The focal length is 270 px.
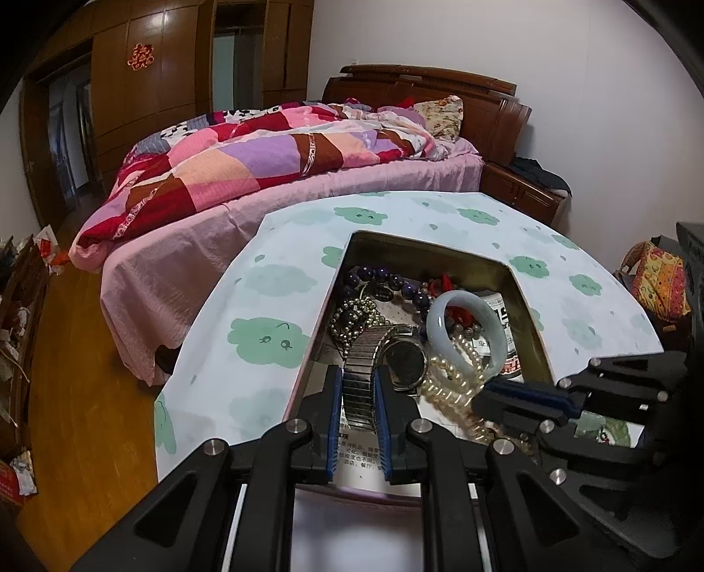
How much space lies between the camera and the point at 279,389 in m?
0.151

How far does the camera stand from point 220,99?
2482 millimetres

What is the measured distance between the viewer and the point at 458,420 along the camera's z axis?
0.145m

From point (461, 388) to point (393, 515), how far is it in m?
0.085

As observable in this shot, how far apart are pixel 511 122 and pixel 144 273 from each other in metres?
1.938

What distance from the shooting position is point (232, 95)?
257.0cm

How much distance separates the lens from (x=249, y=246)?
29.3 cm

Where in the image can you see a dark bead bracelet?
[408, 291]

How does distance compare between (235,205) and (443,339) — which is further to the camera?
(235,205)

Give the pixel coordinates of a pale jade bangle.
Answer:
(467,335)

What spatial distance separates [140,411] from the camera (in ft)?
2.097

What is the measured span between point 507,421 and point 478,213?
0.353m

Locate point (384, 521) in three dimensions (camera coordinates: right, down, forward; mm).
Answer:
(15, 109, 103)

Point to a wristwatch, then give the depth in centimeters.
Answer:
(405, 363), 15.3 centimeters

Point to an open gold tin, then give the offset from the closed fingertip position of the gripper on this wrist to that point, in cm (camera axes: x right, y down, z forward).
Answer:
[440, 253], offset (7.4, -7.8, 9.2)

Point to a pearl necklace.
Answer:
(453,387)

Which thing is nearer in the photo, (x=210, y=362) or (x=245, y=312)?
(x=210, y=362)

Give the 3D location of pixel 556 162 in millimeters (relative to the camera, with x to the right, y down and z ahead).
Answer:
(1313, -920, 1220)

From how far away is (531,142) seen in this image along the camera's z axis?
1285 mm

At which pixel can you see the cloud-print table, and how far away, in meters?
(273, 317), 0.195 meters

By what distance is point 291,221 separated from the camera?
305 millimetres

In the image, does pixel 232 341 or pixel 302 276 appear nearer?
pixel 232 341

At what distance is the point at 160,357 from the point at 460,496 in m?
0.947
